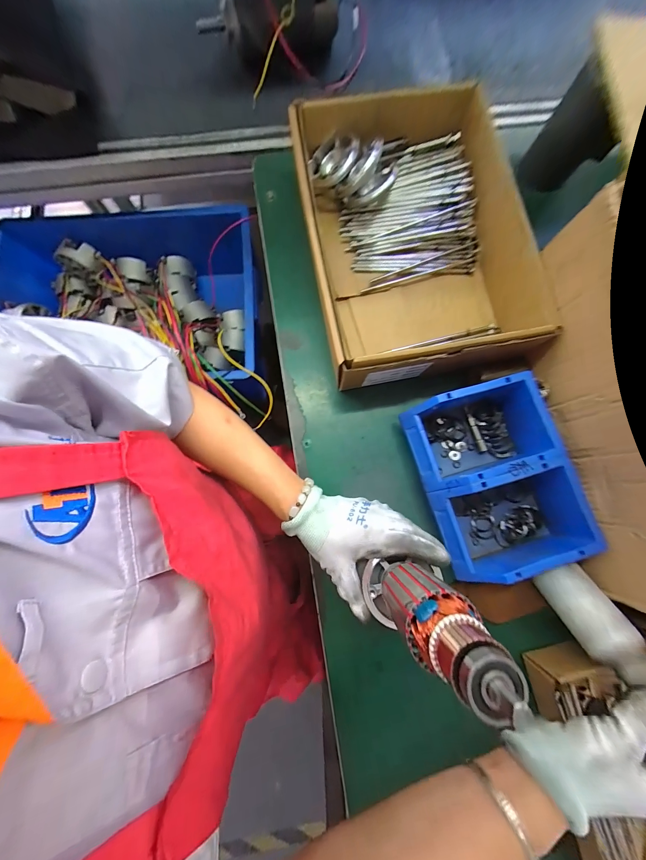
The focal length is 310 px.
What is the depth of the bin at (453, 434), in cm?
39.0
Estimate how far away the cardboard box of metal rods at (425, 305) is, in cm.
43.7
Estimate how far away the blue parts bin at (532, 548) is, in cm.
37.1
